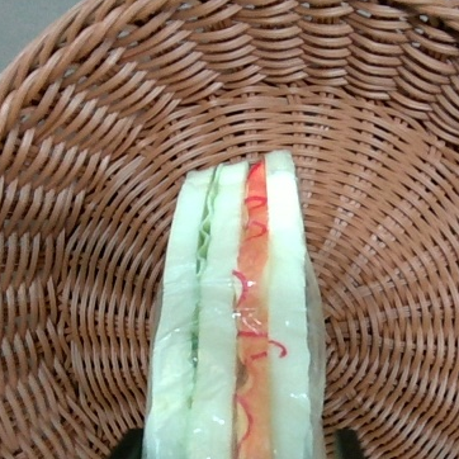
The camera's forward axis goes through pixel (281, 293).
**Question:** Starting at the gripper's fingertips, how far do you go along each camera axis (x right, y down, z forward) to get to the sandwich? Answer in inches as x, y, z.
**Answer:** (0.0, -1.0, -0.7)

